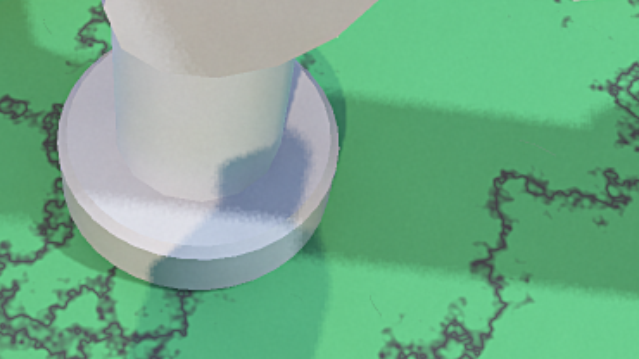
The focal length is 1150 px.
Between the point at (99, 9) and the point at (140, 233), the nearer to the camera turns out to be the point at (140, 233).
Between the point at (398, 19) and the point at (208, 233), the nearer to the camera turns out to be the point at (208, 233).
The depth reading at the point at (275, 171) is 475 mm.
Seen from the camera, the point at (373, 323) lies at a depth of 483 mm.
